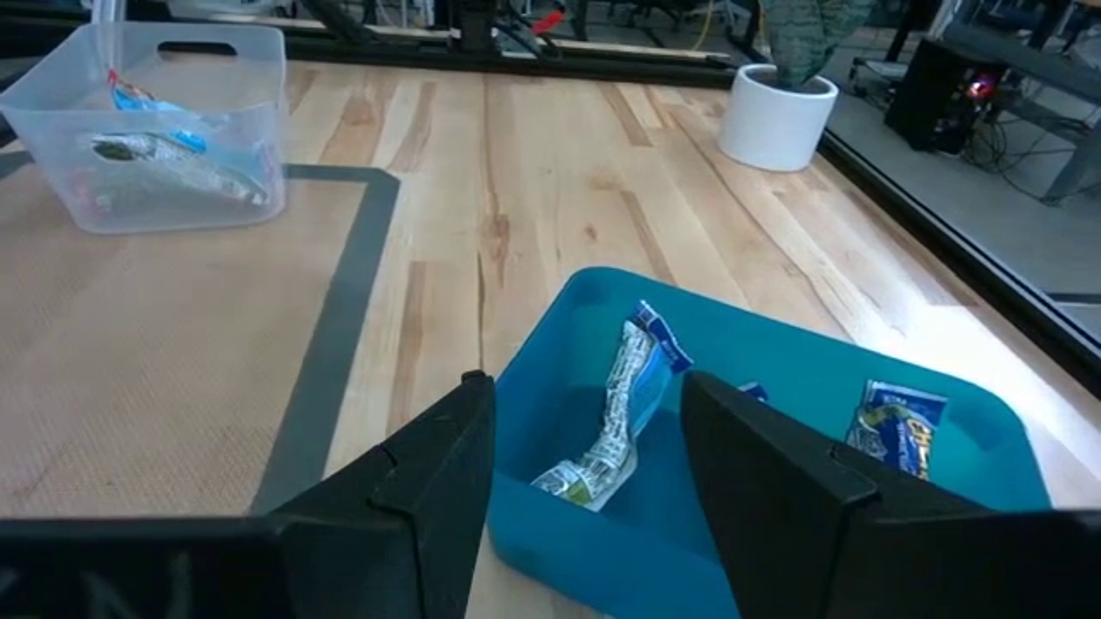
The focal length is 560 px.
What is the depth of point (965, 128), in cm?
303.2
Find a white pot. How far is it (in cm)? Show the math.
Position in the image: (775, 121)
Edge pixels: (728, 105), (823, 132)
Size in the image = √((823 − 728)² + (132 − 105)²) = 99 px
Actual size ≈ 9.1 cm
Depth = focal length × actual size ÷ size in the image = 560 × 9.1 ÷ 99 = 51.5 cm
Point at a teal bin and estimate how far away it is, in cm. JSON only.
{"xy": [625, 557], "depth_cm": 17.5}
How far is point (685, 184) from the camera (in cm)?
49.7
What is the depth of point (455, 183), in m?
0.46
